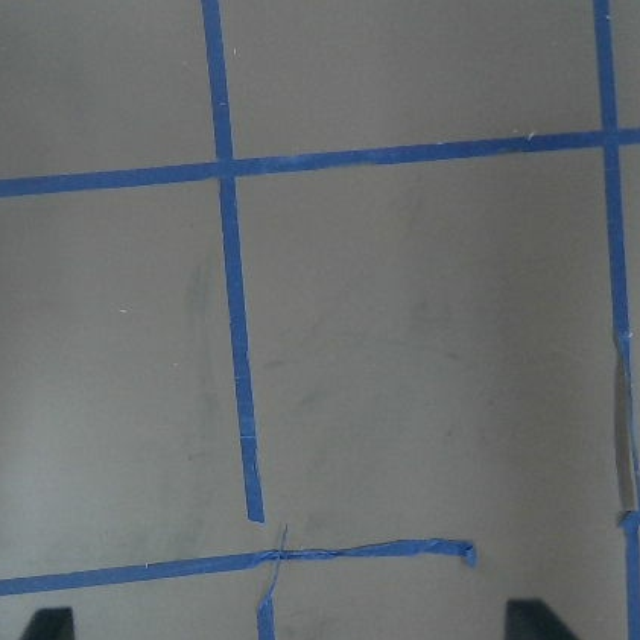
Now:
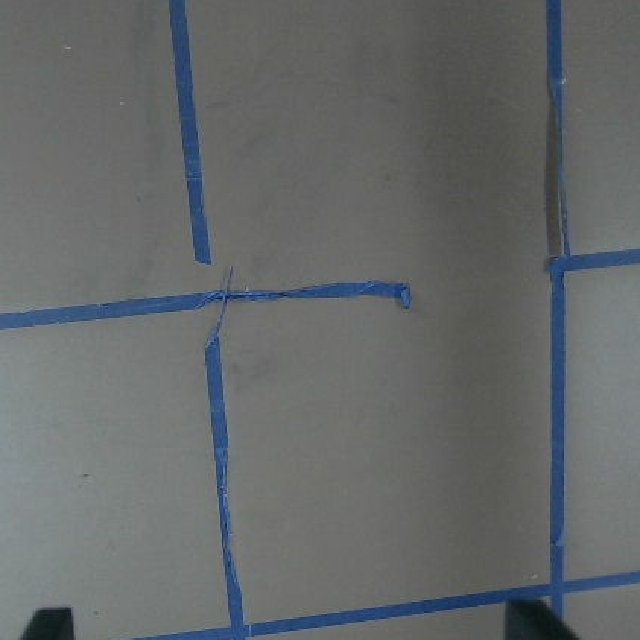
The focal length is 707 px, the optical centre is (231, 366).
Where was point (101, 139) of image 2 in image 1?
[153, 399]
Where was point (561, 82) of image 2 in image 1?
[628, 337]
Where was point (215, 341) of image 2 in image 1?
[268, 602]
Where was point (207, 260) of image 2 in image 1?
[260, 519]
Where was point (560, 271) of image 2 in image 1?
[634, 525]
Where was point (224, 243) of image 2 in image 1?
[278, 502]
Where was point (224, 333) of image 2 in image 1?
[277, 594]
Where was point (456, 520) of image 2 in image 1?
out of view
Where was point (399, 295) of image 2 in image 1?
[463, 553]
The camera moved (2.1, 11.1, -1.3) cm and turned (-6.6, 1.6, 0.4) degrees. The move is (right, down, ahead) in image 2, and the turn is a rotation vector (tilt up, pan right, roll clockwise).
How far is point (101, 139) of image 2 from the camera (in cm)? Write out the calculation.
Match in image 1: (153, 399)
Lens distortion: small
Corrected for the turn = (153, 399) rotated by (6.6, -1.6, -0.4) degrees = (133, 318)
Disparity in y = 318 − 139 = 179 px
Pixels from centre = 318 − 366 = -48 px
Depth = (focal length × move down − pixels from centre × move ahead) / disparity = (707 × 11.1 − (-48) × (-1.3)) / 179 = (7847.7 − 62.4) / 179 = 7785.3 / 179 = 43.5 cm
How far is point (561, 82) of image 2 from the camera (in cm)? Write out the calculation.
Match in image 1: (628, 337)
Lens distortion: small
Corrected for the turn = (628, 337) rotated by (6.6, -1.6, -0.4) degrees = (606, 253)
Disparity in y = 253 − 82 = 171 px
Pixels from centre = 253 − 366 = -113 px
Depth = (focal length × move down − pixels from centre × move ahead) / disparity = (707 × 11.1 − (-113) × (-1.3)) / 171 = (7847.7 − 146.9) / 171 = 7700.8 / 171 = 45.0 cm
